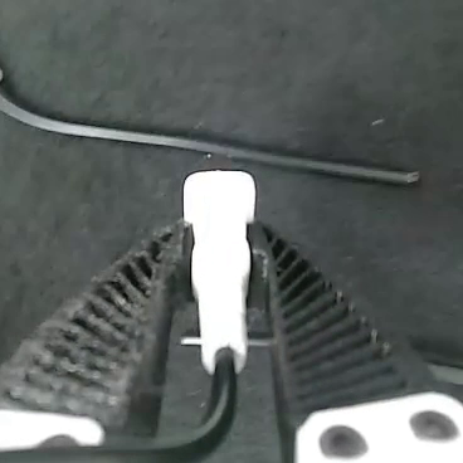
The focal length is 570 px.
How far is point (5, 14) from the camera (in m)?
0.175
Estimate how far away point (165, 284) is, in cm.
11.0
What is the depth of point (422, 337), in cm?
16.7
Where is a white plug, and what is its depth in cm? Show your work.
Pixel: (218, 234)
Endpoints: (191, 271), (249, 271)
Span in pixels = 249 - 191 = 58 px
Real span: about 1.2 cm
Depth = focal length * real span / span in pixels = 570 * 1.2 / 58 = 11.8 cm
